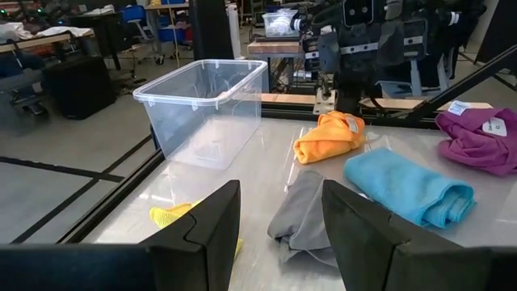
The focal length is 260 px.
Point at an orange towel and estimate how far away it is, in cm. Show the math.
Position in the image: (336, 137)
Opposite edges: (294, 145), (364, 124)
Size in the image = √((364 - 294)² + (145 - 124)²) = 73 px
Actual size ≈ 13.9 cm
Distance from the camera = focal length · actual size / size in the image = 260 · 13.9 / 73 = 49.5 cm
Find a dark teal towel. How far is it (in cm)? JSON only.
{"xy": [428, 197], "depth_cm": 35.8}
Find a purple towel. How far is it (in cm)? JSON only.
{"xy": [481, 145], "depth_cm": 43.0}
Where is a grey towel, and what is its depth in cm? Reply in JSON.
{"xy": [296, 225], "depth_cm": 32.0}
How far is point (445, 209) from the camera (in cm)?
34.2
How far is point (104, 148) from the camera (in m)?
2.48
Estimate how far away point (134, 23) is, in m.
4.63
